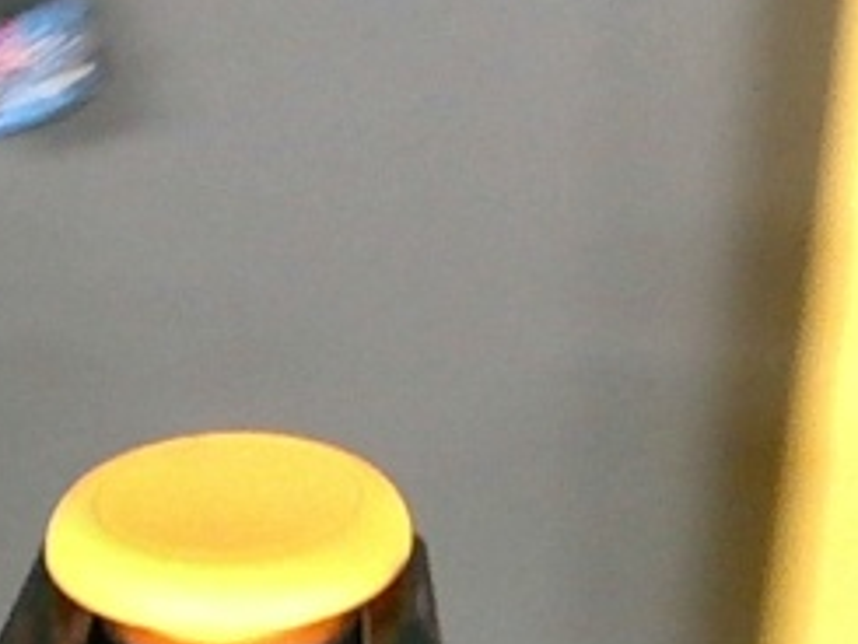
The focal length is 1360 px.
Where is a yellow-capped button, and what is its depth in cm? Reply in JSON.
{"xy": [225, 537], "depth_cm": 14.3}
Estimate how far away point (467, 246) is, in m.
0.35
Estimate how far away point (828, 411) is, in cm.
33.8
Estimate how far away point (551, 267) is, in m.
0.35
